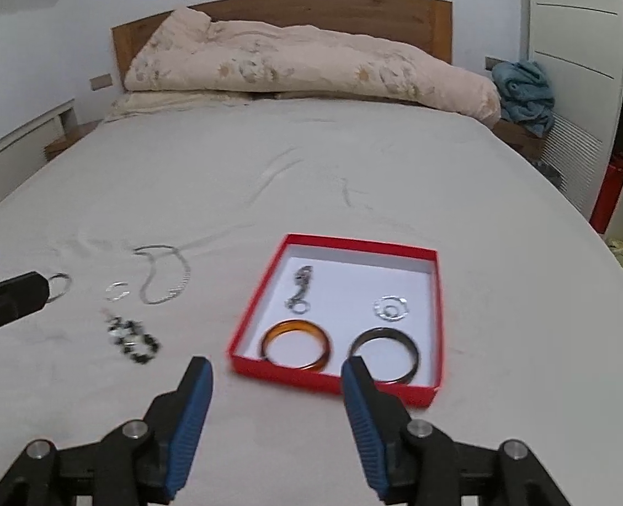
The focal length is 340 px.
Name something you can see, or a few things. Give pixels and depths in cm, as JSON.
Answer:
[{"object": "wide bed", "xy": [336, 170], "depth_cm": 71.6}]

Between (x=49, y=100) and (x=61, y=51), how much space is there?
0.356m

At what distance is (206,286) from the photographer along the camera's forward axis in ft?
1.420

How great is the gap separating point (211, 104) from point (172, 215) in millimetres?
922

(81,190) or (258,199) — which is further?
(81,190)

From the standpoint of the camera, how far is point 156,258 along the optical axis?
1.581 ft

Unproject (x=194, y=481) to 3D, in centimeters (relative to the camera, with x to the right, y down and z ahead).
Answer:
(-9.7, 19.9, 23.1)

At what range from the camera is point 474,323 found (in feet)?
1.224

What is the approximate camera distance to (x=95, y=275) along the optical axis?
0.452 metres

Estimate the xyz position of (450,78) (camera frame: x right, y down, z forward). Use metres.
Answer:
(0.567, -0.698, 1.139)

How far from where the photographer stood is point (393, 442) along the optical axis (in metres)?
0.074

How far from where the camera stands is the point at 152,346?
13.71 inches

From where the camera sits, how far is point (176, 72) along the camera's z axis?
1.243 meters

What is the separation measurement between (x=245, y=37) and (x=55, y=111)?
1.272 meters

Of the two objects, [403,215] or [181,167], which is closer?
[403,215]

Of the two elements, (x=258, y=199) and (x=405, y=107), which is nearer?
(x=258, y=199)

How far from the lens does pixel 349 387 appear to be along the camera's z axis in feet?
0.351

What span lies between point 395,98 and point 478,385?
119.8 centimetres
